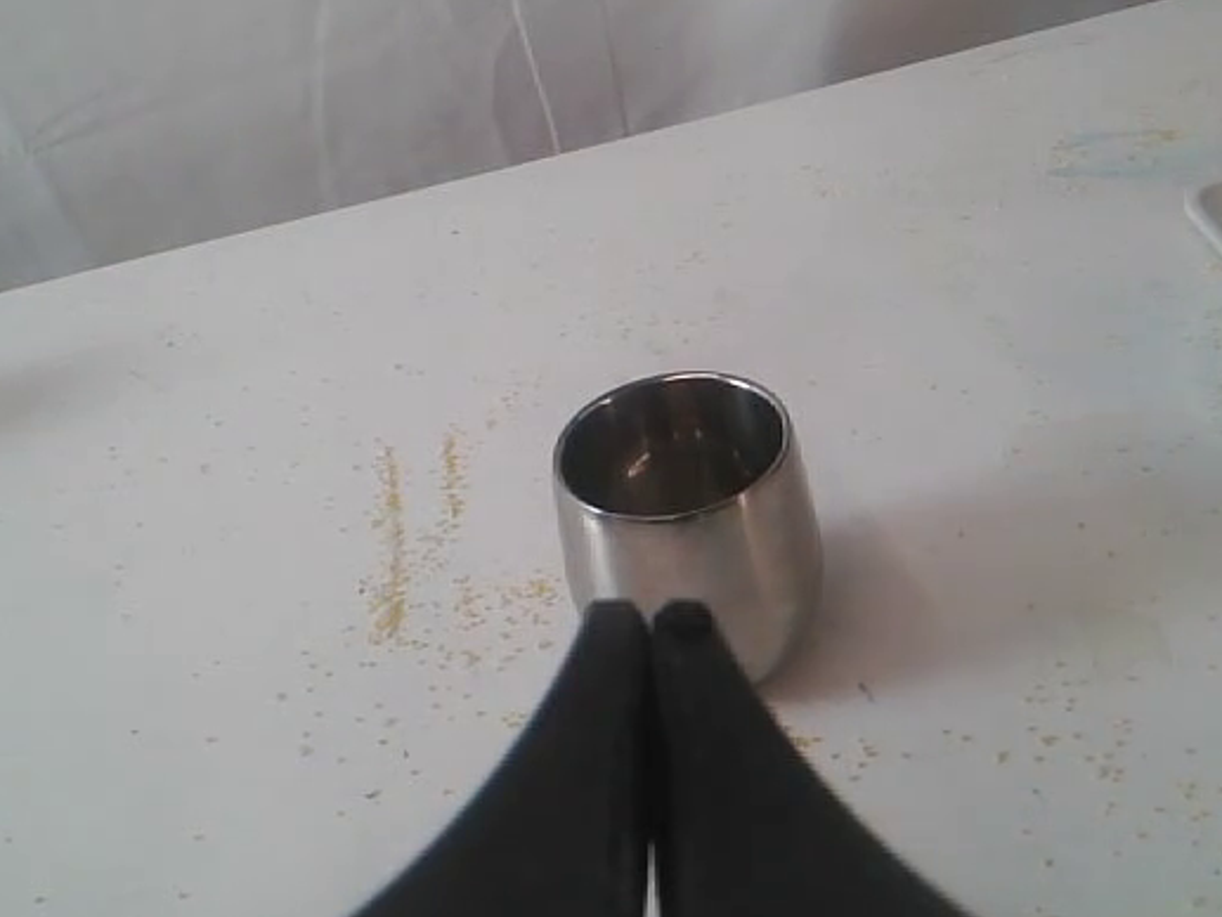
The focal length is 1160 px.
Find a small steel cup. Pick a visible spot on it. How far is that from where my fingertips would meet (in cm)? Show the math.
Where the fingertips would meet: pixel (649, 686), depth ≈ 12.0 cm
Small steel cup: pixel (679, 485), depth ≈ 35.2 cm
Forward = object depth − fingertip depth = 35.2 − 12.0 = 23.2 cm
Right of the fingertips ≈ 1.2 cm
Down from the fingertips ≈ 0.1 cm
Straight-line distance = √(forward² + right² + down²) = √(23.2² + 1.2² + 0.1²) = 23.2 cm
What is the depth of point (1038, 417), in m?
0.412
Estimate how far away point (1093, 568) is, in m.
0.348
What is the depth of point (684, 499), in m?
0.353
